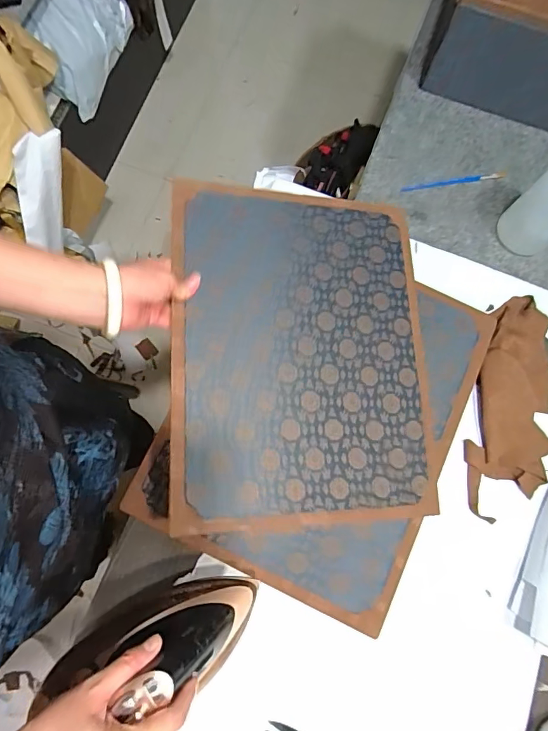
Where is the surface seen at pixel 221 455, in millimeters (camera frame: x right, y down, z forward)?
(-60, 101, 495)

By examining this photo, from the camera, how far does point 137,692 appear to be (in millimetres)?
350

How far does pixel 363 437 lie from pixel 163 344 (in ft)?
3.145

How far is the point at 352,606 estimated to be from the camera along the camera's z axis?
1.727ft

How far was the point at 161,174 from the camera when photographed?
1.415 meters

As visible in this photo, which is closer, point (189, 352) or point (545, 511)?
point (189, 352)

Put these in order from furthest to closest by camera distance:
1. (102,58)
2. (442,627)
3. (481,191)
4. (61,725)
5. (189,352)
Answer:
(102,58) → (481,191) → (442,627) → (189,352) → (61,725)

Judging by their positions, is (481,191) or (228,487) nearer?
(228,487)

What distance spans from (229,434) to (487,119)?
63.7 cm

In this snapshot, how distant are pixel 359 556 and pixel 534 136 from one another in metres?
0.696

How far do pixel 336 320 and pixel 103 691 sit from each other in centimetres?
43.8

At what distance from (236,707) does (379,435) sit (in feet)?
1.222

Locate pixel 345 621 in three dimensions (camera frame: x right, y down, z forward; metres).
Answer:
(0.087, 0.308, 0.528)

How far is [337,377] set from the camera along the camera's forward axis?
544 millimetres

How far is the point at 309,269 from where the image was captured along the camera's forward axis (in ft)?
1.858

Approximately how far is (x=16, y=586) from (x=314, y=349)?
0.376m

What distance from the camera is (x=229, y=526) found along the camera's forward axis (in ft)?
1.566

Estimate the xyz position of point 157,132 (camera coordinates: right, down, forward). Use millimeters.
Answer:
(-359, -718, 1354)

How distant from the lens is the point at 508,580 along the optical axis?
0.575m

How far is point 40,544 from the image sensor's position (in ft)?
1.022

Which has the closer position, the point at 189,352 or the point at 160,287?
the point at 160,287

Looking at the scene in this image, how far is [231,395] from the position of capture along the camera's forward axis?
1.678 feet

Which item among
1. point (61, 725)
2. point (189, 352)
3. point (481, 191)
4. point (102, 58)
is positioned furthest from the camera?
point (102, 58)
